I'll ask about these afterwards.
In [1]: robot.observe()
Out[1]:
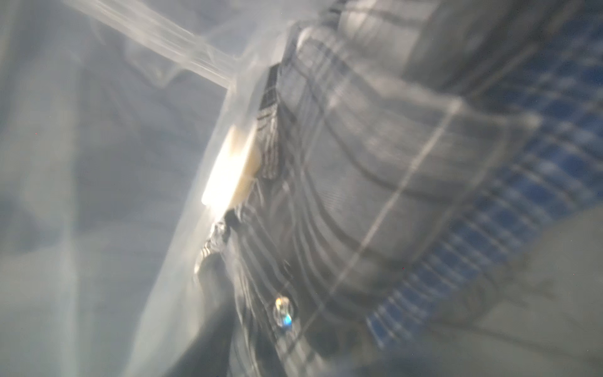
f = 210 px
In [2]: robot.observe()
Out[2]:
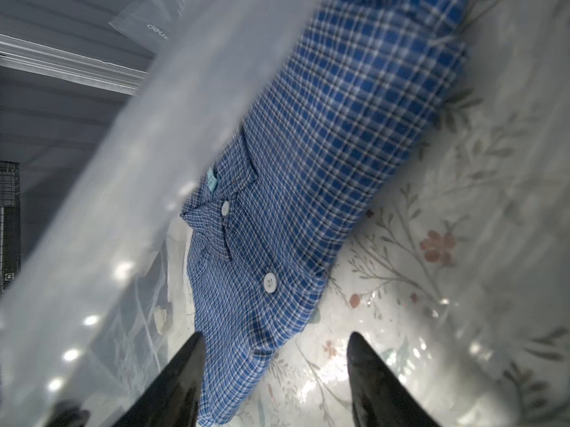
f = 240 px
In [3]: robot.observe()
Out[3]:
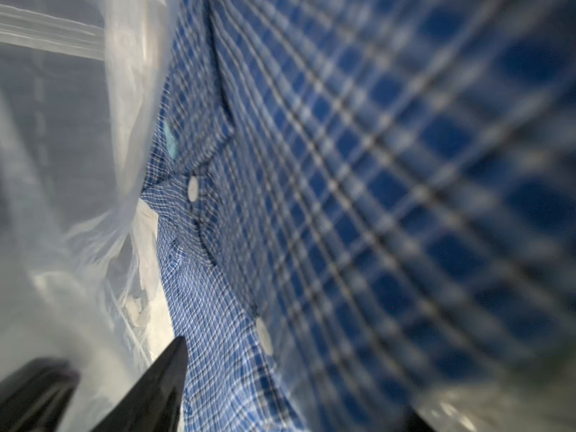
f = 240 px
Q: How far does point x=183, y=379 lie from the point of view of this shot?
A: about 9.1 cm
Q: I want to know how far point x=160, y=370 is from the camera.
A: about 7.1 cm
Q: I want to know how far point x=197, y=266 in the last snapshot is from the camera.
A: about 14.2 cm
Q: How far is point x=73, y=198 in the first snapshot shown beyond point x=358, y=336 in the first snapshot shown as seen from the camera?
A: about 27.4 cm
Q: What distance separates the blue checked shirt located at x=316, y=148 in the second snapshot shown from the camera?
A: about 13.2 cm
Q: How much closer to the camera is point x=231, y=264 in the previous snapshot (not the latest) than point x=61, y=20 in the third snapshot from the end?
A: 12.6 cm
